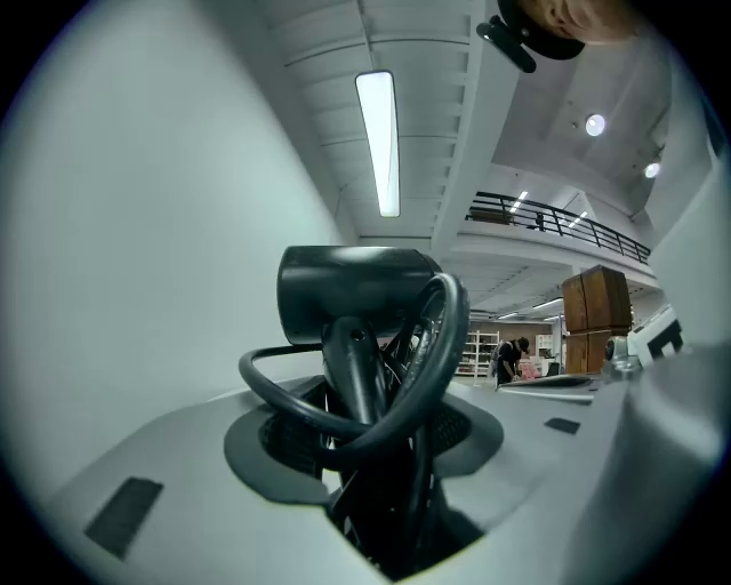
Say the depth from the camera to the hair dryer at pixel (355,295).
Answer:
0.12 m
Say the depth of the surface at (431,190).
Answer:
1.62 m
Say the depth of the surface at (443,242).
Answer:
2.15 m
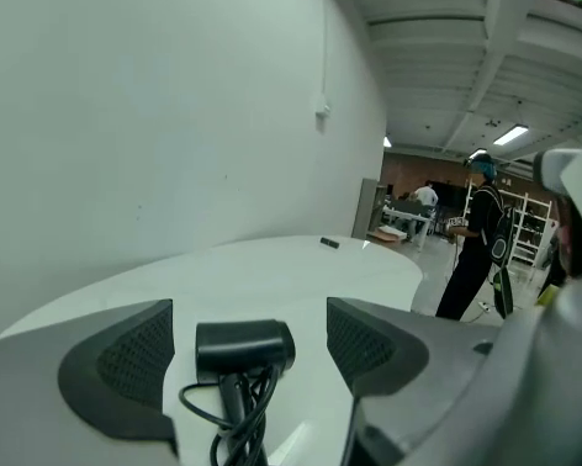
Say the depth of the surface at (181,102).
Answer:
0.33 m
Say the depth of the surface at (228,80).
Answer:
0.41 m
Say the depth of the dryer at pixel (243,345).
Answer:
0.20 m
